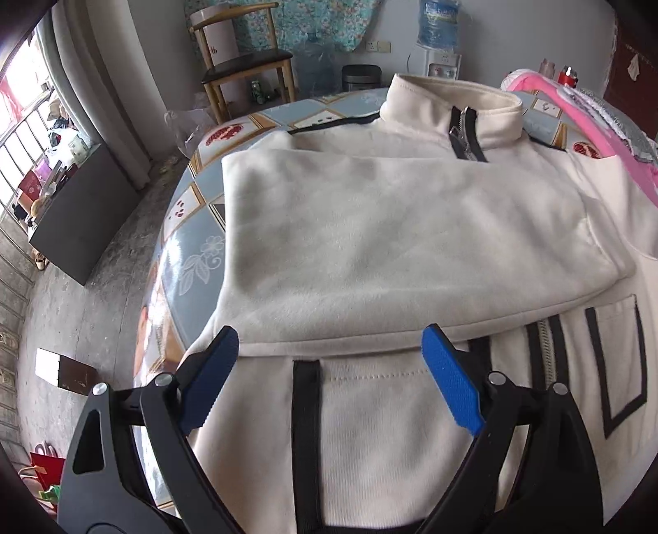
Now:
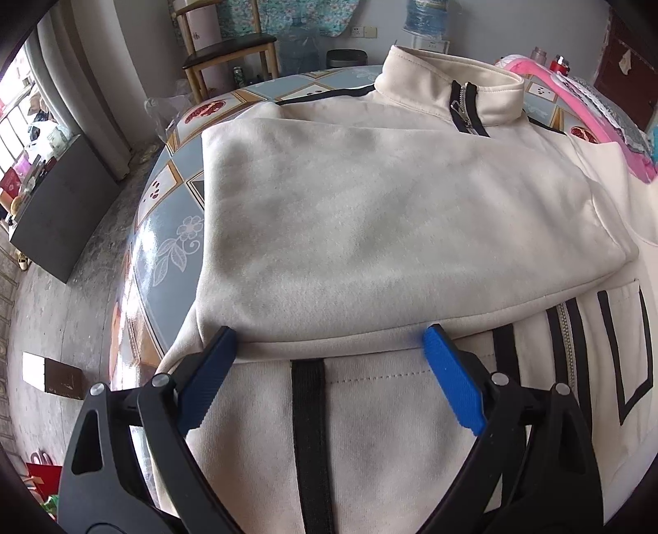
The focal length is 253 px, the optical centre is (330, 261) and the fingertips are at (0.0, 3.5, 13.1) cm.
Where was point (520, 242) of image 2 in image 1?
[503, 262]
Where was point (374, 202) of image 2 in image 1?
[370, 228]
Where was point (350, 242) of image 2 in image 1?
[347, 263]
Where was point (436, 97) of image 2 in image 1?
[436, 123]
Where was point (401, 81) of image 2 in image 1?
[404, 109]
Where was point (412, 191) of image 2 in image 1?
[405, 217]
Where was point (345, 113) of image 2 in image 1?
[352, 140]
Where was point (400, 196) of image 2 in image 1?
[394, 223]
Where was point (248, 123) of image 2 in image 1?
[263, 153]
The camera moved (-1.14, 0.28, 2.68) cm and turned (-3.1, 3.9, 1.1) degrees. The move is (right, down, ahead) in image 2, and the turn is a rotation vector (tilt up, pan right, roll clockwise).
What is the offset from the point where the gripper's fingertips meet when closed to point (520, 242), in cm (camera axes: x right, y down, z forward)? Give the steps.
In image 1: (503, 262)
Lens distortion: too large to triangulate
Estimated depth ≈ 13.1 cm
Right of the camera ≈ 12.5 cm
Down from the camera ≈ -1.2 cm
From the fingertips = (right, down, depth) − fingertips = (12.5, -1.2, 13.1) − (0.0, 3.5, 13.1) = (12.5, -4.7, 0.0) cm
Would closing now pinch that exact spot? no
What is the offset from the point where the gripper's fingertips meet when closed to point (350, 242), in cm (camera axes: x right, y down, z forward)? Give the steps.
In image 1: (347, 263)
Lens distortion: small
With the camera's turn undone = (347, 263) rotated by (3.1, -3.9, -1.1) degrees = (330, 249)
Shift in x = 330 − 350 = -20 px
Pixels from centre = 330 − 330 = 0 px
Depth = (focal length × move right − pixels from centre × move ahead) ÷ shift = (253 × (-1.14) − 0 × 2.68) ÷ (-20) = (-288.42 − 0) ÷ (-20) = -288.42 ÷ (-20) = 14.4 cm
Right of the camera = (x − centre x) × depth ÷ focal length = (350 − 330) × 14.4 ÷ 253 = 1.1 cm
Down from the camera = (y − centre y) × depth ÷ focal length = (242 − 261) × 14.4 ÷ 253 = -1.1 cm
From the fingertips = (right, down, depth) − fingertips = (1.1, -1.1, 14.4) − (0.0, 3.5, 13.1) = (1.1, -4.6, 1.3) cm
Would closing now pinch that exact spot? no
